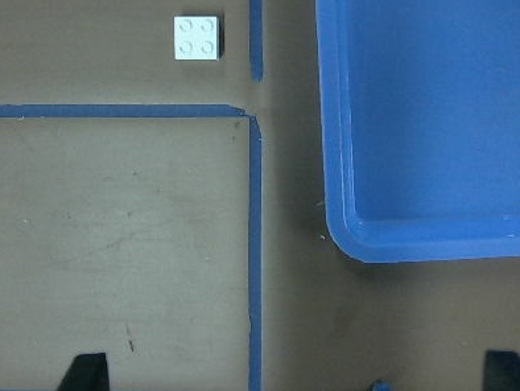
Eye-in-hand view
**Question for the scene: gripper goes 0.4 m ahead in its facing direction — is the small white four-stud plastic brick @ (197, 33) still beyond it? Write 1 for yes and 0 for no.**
0

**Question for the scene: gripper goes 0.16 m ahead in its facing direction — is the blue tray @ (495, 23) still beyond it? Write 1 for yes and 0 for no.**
1

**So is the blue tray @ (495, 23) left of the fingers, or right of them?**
right

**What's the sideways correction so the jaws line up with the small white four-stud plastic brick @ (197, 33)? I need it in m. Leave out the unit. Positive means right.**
-0.055

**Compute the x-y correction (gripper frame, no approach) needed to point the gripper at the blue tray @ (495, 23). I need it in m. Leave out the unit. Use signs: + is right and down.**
[0.174, -0.112]

